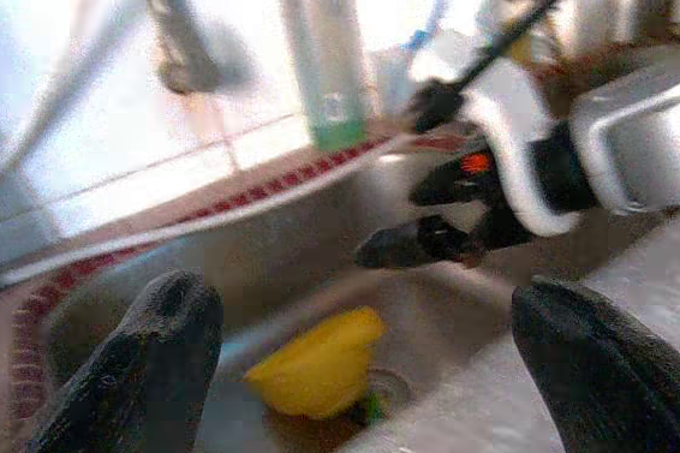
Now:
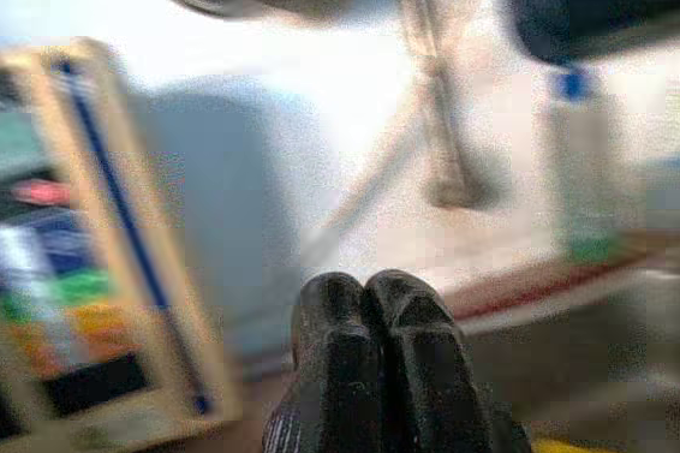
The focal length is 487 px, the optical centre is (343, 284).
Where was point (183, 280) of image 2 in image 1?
out of view
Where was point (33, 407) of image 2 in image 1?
out of view
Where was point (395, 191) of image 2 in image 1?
[117, 72]
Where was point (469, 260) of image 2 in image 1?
[216, 149]
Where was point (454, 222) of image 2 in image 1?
[194, 109]
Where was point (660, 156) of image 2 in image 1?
[391, 41]
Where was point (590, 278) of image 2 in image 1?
[330, 162]
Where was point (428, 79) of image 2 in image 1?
out of view
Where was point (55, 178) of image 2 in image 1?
out of view
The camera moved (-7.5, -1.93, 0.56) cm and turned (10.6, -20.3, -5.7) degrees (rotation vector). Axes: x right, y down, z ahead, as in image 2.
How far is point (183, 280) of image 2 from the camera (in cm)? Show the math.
Match in image 1: out of view, so can't triangulate
Estimated depth ≈ 32.6 cm
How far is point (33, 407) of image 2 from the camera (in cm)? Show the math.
Match in image 1: out of view, so can't triangulate
Estimated depth ≈ 31.2 cm
